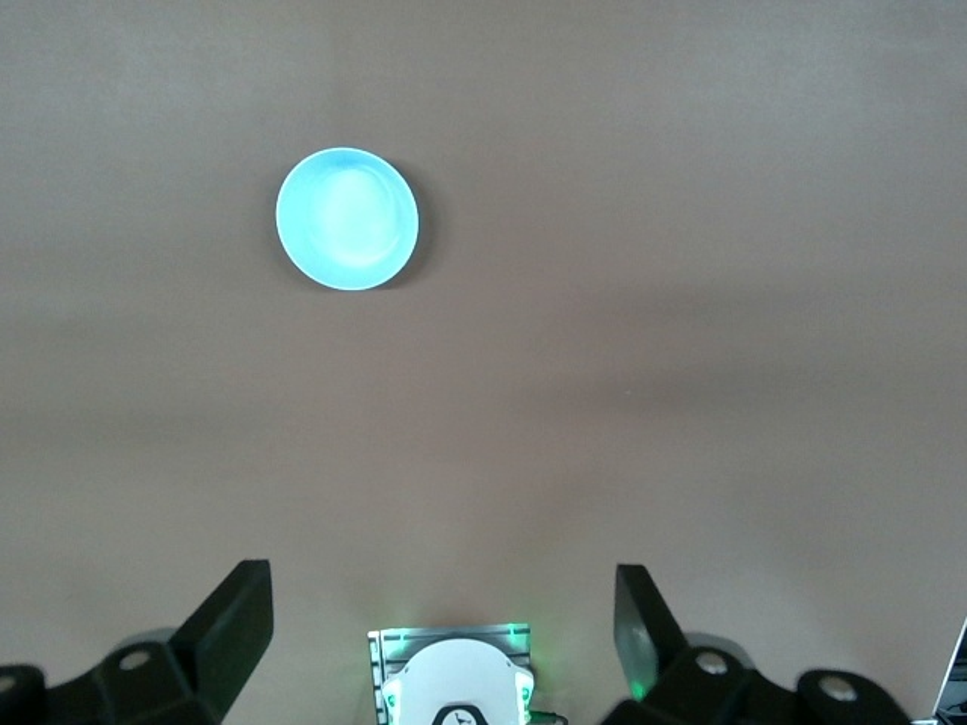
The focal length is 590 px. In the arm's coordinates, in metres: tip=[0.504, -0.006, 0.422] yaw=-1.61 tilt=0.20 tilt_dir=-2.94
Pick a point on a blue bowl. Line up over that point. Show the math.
Blue bowl: pixel (348, 219)
Going straight down, the gripper lands at: (449, 290)
Gap right in the image ≈ -0.091 m
Gap up in the image ≈ 0.069 m
Image right, in the arm's axes = (cos(yaw), sin(yaw)) = (cos(-1.61), sin(-1.61)) = (-0.039, -0.999)
Image up, in the arm's axes = (-sin(yaw), cos(yaw)) = (0.999, -0.039)
Move = gap right × image right + gap up × image up = -0.091 × (-0.039, -0.999) + 0.069 × (0.999, -0.039) = (0.072, 0.088) m
Target = tip + move = (0.504, -0.006) + (0.072, 0.088) = (0.576, 0.082) m
Length of the move = √(0.072² + 0.088²) = 0.114 m
Lined up before the move (within 0.02 m)? 0.114 ≥ 0.02, so no
